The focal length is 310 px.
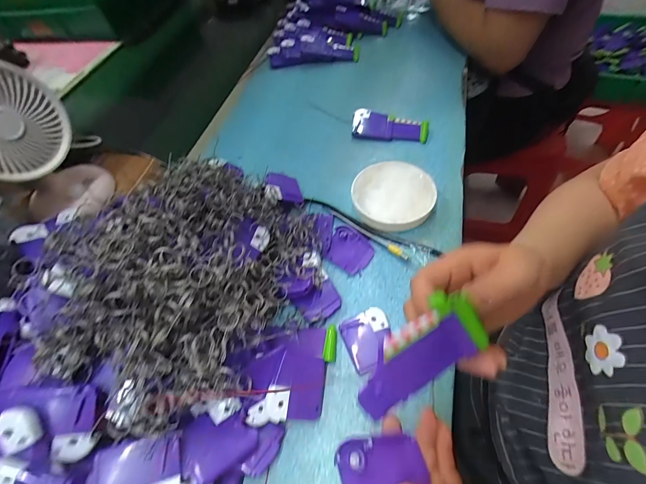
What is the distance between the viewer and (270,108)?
56.9 centimetres

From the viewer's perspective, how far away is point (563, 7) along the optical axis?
48.5 centimetres

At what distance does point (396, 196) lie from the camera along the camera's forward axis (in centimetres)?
40.7

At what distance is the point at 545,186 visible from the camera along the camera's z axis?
2.953 ft

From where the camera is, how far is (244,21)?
35.13 inches

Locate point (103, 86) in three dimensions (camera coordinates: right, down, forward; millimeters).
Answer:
(-595, -419, 848)

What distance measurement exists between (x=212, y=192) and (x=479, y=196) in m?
1.262

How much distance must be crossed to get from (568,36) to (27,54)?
1.257 metres

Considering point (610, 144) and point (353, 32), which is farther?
point (610, 144)

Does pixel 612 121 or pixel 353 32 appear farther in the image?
pixel 612 121

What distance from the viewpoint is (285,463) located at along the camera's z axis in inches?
11.16

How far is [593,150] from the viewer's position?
1.330 metres

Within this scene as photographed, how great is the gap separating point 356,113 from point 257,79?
0.226 m

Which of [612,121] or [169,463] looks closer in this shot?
[169,463]

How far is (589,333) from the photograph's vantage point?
0.789 ft

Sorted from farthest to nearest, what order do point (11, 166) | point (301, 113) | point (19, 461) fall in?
point (301, 113) > point (11, 166) > point (19, 461)

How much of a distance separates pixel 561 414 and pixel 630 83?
107.3cm

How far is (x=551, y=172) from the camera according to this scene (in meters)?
0.871

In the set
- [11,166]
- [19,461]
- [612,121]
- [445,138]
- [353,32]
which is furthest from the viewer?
[612,121]

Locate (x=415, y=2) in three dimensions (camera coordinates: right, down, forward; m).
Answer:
(0.207, -0.536, 0.702)

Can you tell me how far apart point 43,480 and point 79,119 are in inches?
36.62

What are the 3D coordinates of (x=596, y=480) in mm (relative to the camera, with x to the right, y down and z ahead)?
(190, 166, 217)

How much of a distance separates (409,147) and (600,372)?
1.166ft
